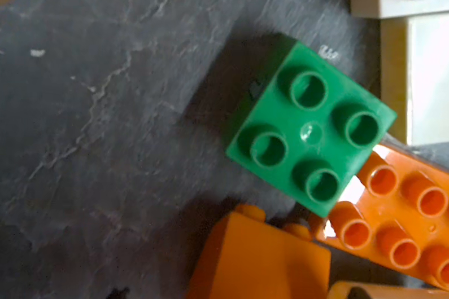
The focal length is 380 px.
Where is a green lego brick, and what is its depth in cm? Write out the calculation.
Location: (306, 126)
Edge pixels: (269, 183), (341, 72)
Apparent size = √((341 - 269)² + (183 - 72)²) = 132 px
Real size ≈ 3.1 cm
Depth = focal length × real size / apparent size = 380 × 3.1 / 132 = 8.9 cm
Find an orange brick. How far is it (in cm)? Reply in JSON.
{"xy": [416, 219], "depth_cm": 11.1}
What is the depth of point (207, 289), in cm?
9.7
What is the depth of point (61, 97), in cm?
10.6
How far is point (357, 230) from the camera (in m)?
0.108
